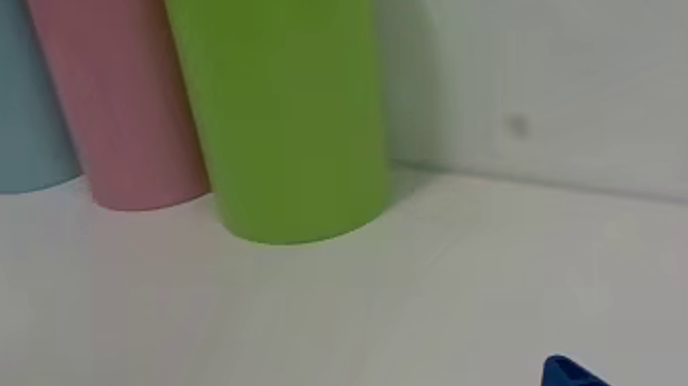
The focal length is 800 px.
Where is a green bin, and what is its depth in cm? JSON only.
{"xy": [278, 59], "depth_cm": 52.5}
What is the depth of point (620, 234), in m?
0.525
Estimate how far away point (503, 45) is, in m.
0.569
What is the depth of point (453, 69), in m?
0.607
